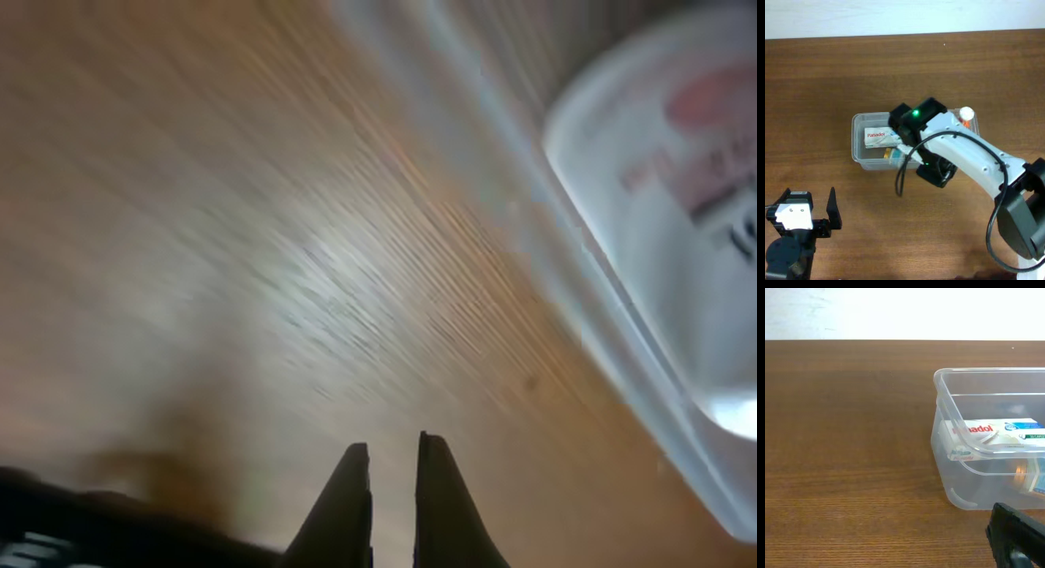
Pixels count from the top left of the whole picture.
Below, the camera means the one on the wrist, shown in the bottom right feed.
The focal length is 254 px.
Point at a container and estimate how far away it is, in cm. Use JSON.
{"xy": [940, 404], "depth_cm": 26.0}
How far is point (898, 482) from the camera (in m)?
0.288
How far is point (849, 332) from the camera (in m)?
0.588
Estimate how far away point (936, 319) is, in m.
0.578
